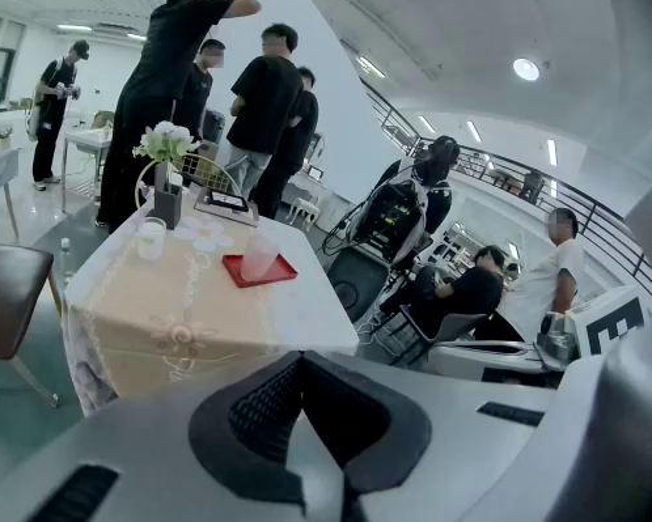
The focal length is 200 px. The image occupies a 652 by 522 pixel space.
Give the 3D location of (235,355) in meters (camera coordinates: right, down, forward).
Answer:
(-0.157, 0.170, 0.308)

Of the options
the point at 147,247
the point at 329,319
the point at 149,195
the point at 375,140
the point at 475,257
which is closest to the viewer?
the point at 147,247

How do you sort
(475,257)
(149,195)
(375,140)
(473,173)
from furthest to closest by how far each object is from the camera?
(473,173) → (375,140) → (475,257) → (149,195)

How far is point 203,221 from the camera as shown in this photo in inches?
20.93

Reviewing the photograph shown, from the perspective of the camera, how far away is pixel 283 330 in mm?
382

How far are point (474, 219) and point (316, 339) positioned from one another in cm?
533.0

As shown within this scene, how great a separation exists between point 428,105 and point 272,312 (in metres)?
6.003

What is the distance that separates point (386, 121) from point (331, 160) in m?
2.703

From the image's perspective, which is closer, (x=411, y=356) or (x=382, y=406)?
(x=382, y=406)

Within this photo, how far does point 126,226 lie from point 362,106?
165.72 inches

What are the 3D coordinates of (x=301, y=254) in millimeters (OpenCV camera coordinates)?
(-87, -24, 712)

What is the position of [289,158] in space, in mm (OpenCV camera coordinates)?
(-288, -867, 1533)

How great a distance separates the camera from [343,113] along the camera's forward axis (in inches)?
122.48

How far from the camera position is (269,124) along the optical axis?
3.630 ft

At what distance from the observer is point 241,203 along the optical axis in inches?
27.30

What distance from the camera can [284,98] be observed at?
1048 millimetres

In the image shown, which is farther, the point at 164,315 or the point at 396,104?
the point at 396,104

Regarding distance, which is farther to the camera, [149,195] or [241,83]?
[241,83]

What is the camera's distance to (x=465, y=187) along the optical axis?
4.357 m

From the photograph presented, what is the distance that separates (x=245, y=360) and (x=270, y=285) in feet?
0.640

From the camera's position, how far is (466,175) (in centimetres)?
432.8

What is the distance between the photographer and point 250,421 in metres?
0.062

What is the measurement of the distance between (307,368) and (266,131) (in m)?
1.433
